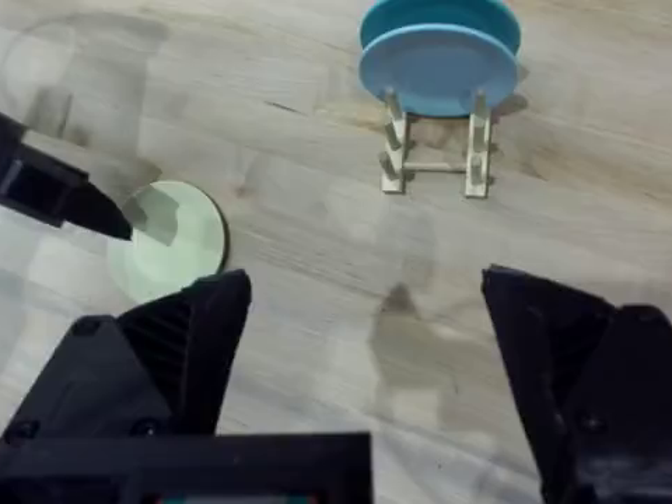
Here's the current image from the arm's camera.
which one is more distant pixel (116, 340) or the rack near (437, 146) That would be the rack near (437, 146).
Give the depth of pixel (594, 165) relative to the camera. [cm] The camera is 39.3 cm from pixel (594, 165).
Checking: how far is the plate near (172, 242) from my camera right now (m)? Its depth is about 0.472 m.
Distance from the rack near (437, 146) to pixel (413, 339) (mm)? Somewhere around 162 mm.
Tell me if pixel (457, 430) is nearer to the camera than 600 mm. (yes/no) yes
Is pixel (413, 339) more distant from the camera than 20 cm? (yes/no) yes
